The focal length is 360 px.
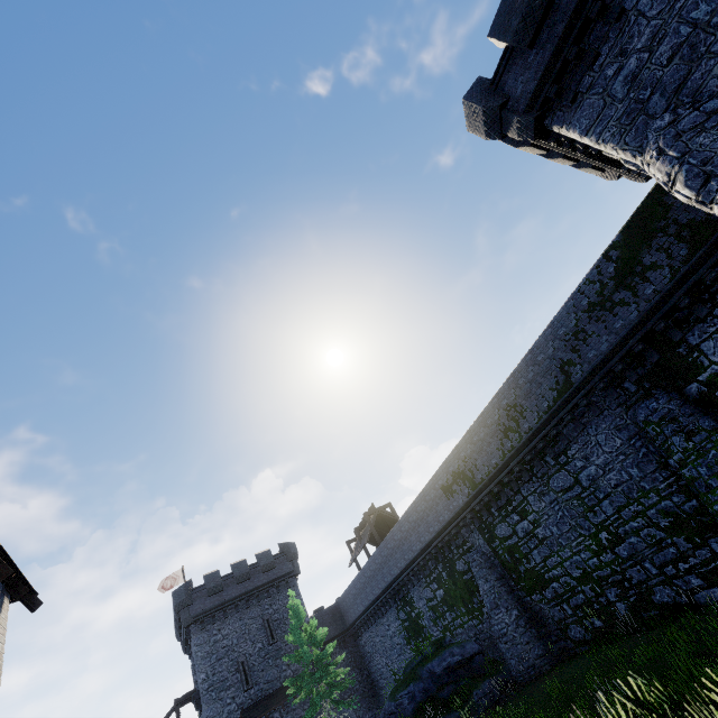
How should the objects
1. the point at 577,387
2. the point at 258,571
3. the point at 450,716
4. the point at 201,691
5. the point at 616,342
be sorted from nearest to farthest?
1. the point at 616,342
2. the point at 577,387
3. the point at 450,716
4. the point at 201,691
5. the point at 258,571

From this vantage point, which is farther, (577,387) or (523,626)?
(523,626)

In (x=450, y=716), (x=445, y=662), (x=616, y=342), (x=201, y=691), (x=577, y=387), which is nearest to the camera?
(x=616, y=342)

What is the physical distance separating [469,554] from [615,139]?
2124cm

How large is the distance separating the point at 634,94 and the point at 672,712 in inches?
605

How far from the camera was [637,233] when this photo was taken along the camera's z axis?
41.4ft

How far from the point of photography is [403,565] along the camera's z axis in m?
26.9

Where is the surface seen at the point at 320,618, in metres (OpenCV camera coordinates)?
(-3.97, 26.65, 36.84)

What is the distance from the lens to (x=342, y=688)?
25156 millimetres

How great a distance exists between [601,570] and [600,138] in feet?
54.8

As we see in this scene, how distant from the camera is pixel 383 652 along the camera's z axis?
31875mm

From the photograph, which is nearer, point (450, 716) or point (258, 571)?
point (450, 716)

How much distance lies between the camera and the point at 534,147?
48.8 ft

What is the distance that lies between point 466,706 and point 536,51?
27.3 metres

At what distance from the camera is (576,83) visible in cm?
1141

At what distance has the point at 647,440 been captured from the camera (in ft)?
44.2

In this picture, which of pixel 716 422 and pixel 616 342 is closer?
pixel 716 422

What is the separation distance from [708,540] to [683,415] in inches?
178

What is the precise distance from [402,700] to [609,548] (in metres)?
13.9

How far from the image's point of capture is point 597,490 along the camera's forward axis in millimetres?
15188

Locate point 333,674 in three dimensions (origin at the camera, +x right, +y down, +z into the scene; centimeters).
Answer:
(-180, 2253, 2561)

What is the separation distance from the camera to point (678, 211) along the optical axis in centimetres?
1166

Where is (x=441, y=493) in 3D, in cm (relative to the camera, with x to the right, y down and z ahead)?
(518, 842, 2255)
